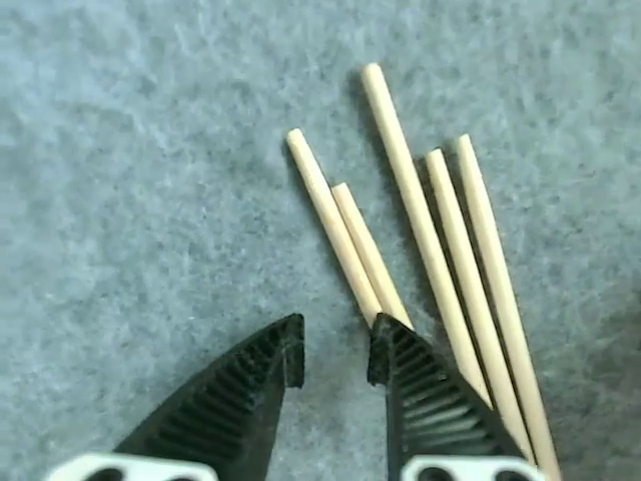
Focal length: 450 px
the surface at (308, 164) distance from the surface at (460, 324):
6cm
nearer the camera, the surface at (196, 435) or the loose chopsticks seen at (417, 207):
the surface at (196, 435)
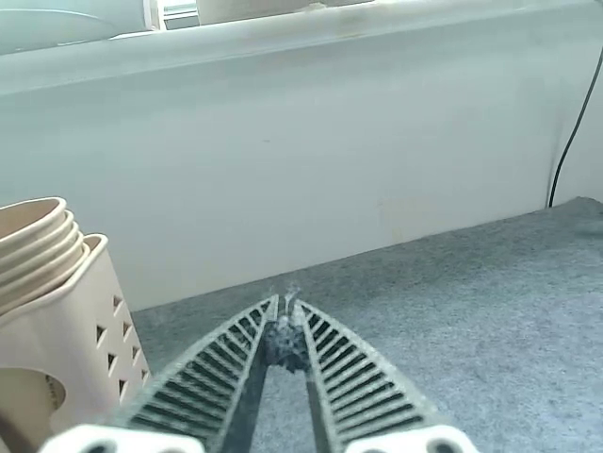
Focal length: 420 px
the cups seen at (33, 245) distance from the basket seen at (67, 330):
4cm
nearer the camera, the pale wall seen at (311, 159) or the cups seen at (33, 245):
the cups
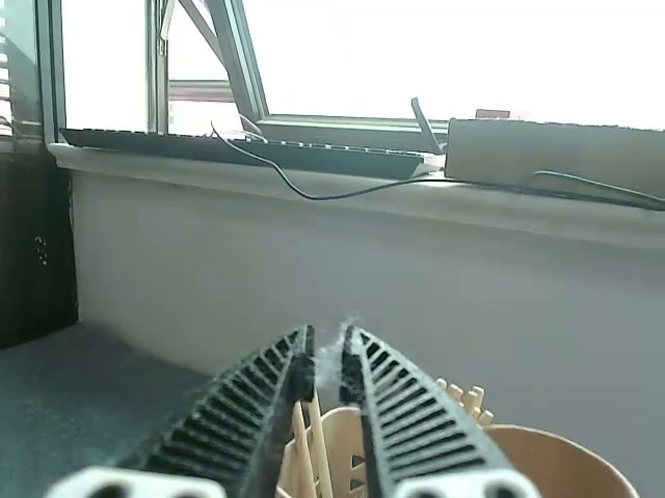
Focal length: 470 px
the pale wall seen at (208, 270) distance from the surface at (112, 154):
18cm
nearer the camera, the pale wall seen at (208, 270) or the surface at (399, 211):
the surface at (399, 211)
